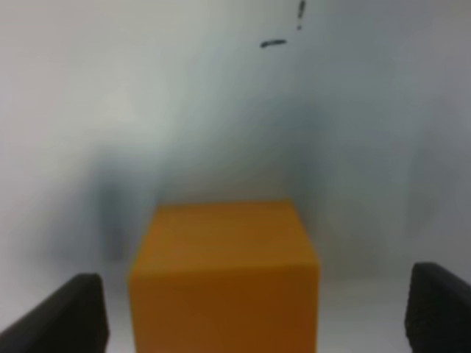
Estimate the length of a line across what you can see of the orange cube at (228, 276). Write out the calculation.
Actual span ≈ 3.9 cm
Edges: (130, 276), (319, 276)
Span in the image = 319 − 130 = 189 px
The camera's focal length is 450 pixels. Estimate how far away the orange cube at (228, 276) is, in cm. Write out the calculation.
Depth = focal length × actual span / span in the image = 450 × 3.9 / 189 = 9.3 cm
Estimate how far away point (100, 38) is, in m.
0.12
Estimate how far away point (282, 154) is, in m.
0.13
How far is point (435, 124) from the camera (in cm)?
13.1
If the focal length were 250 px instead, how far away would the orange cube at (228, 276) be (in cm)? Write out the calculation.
Depth = focal length × actual span / span in the image = 250 × 3.9 / 189 = 5.2 cm
